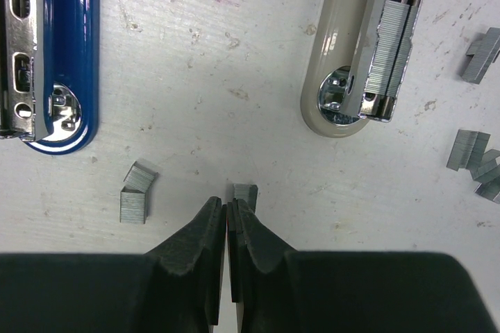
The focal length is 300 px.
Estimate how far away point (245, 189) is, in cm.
16.2
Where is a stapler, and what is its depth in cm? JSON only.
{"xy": [362, 48], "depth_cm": 12.2}
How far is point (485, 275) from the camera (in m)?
0.201
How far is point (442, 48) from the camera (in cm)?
15.1
